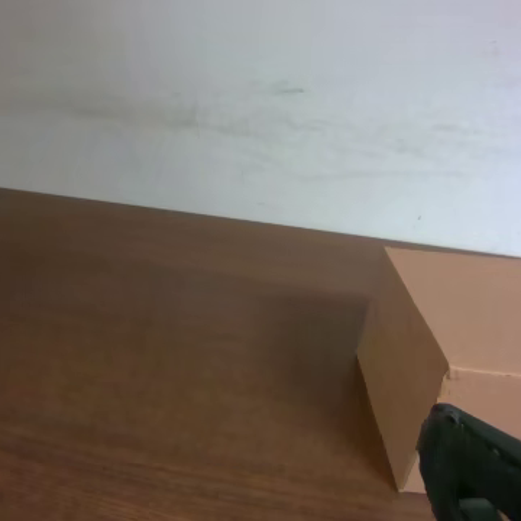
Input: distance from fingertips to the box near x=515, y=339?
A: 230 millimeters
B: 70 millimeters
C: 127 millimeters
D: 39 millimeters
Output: A
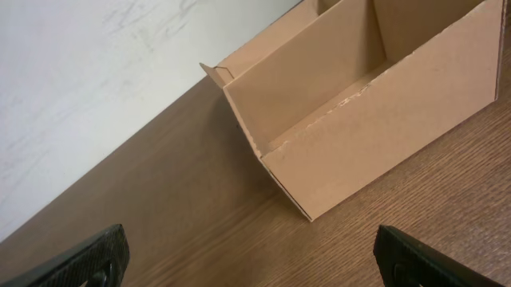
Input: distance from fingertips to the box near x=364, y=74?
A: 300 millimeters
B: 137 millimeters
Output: A
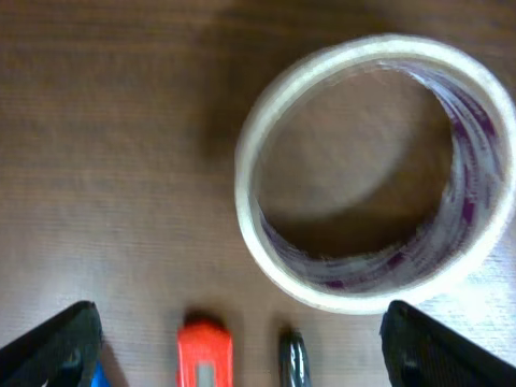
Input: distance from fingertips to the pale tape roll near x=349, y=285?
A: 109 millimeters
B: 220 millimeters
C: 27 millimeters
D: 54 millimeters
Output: D
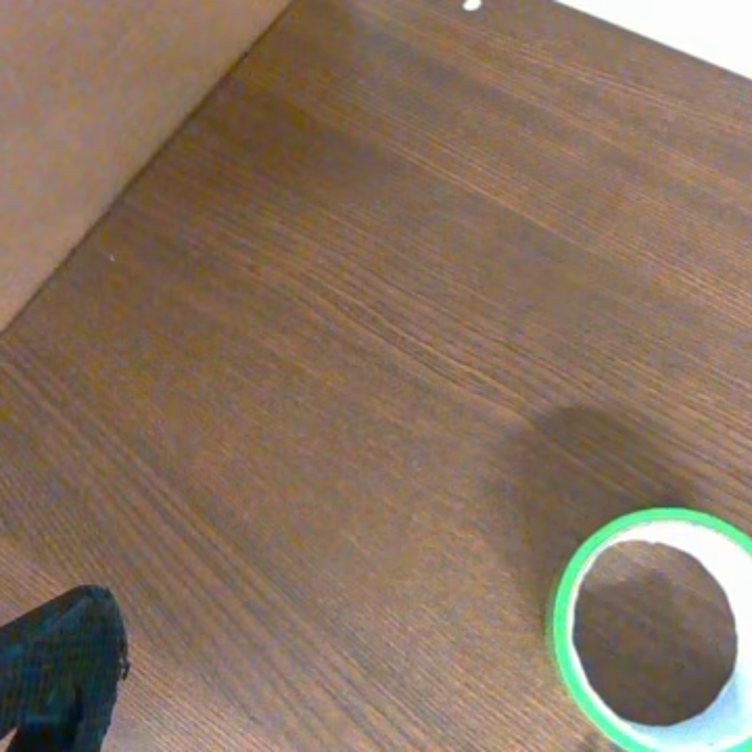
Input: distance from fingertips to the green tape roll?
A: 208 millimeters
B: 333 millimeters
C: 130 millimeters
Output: A
